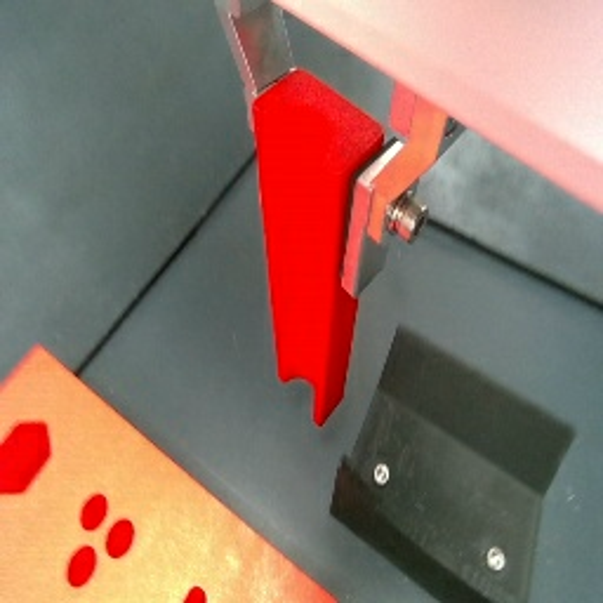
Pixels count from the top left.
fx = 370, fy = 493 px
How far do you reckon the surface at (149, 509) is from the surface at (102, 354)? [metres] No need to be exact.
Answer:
0.14 m.
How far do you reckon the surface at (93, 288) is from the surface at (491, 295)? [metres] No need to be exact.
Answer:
0.34 m.
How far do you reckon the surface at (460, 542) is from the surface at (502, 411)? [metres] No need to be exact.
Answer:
0.07 m.
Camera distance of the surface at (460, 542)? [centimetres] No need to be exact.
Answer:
23 cm.
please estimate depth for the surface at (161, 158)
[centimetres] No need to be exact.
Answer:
34 cm.
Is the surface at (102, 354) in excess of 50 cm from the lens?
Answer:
No.
